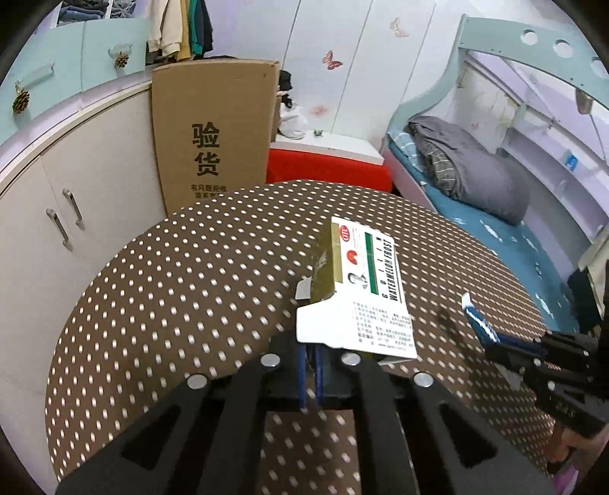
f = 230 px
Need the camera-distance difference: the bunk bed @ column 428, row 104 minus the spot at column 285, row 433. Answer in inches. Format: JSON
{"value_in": 43.6}
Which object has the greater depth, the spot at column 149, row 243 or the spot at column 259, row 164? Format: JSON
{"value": "spot at column 259, row 164"}
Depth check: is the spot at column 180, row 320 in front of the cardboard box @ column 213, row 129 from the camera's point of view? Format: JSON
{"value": true}
